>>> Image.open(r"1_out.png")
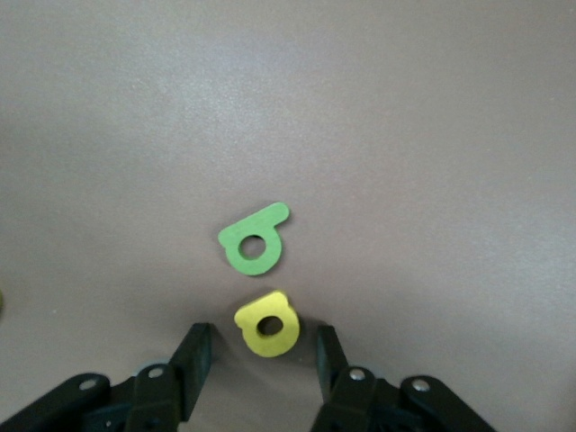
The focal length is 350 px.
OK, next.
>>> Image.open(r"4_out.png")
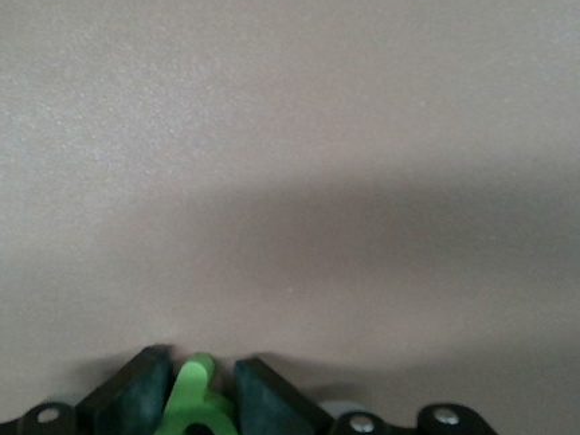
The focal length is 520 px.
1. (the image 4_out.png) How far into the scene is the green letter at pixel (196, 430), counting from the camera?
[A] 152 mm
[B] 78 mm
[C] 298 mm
A
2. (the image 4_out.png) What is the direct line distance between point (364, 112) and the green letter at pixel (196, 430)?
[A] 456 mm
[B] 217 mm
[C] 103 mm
C
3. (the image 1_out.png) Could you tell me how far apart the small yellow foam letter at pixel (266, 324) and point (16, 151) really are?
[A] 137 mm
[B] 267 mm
A
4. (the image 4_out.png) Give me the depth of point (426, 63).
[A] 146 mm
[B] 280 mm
A
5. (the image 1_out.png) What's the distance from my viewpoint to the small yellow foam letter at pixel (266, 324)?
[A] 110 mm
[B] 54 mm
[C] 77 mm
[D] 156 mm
D
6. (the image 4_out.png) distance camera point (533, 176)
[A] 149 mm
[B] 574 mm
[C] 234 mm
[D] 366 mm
A
